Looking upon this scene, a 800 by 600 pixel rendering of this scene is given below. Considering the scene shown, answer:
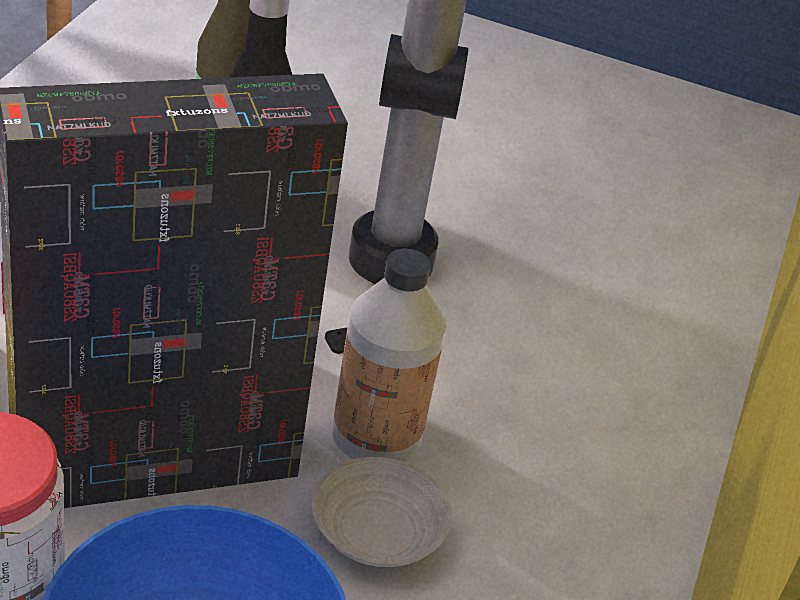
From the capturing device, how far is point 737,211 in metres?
1.380

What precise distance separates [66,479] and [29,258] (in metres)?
0.193

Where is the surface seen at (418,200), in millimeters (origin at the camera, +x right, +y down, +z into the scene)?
(15, -81, 1180)

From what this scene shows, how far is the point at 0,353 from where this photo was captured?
1.095m

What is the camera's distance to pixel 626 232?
132.9cm

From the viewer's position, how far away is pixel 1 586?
2.726 ft

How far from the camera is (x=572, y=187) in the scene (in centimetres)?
137.2

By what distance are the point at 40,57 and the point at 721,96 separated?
70.2 cm

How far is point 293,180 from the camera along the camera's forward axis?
0.864 meters

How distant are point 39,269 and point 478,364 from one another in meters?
0.420

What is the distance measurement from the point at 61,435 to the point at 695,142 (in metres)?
0.774

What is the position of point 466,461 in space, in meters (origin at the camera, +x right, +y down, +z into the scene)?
(0.049, 0.120, 1.078)

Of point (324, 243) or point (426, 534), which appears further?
point (426, 534)

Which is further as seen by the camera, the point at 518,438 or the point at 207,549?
the point at 518,438

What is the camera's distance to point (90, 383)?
92.1 centimetres

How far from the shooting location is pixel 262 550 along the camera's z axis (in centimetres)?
92.3

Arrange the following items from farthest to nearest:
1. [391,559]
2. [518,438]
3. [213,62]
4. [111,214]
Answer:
[213,62] > [518,438] > [391,559] > [111,214]

